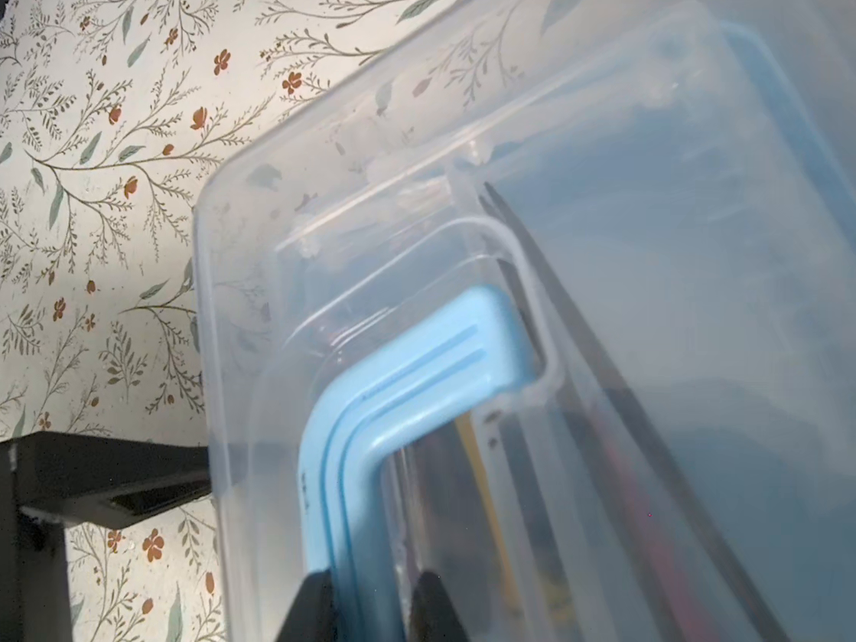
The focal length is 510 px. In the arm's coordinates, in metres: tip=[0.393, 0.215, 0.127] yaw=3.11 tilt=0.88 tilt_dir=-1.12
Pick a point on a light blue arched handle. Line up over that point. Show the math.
Light blue arched handle: pixel (460, 356)
Spot straight below the gripper: (369, 603)
Error right in the picture ~ 0.021 m
Error up in the picture ~ 0.041 m
Picture right, in the arm's axes = (cos(yaw), sin(yaw)) = (cos(3.11), sin(3.11)) = (-1.000, 0.032)
Picture up, in the arm's axes = (-sin(yaw), cos(yaw)) = (-0.032, -1.000)
Move = error right * picture right + error up * picture up = 0.021 * (-1.000, 0.032) + 0.041 * (-0.032, -1.000) = (-0.022, -0.040) m
Goal = tip + move = (0.393, 0.215) + (-0.022, -0.040) = (0.371, 0.175) m
Distance to move = sqrt((-0.022)**2 + (-0.040)**2) = 0.046 m
Lined up to begin with (within 0.02 m)? 0.046 >= 0.02, so no
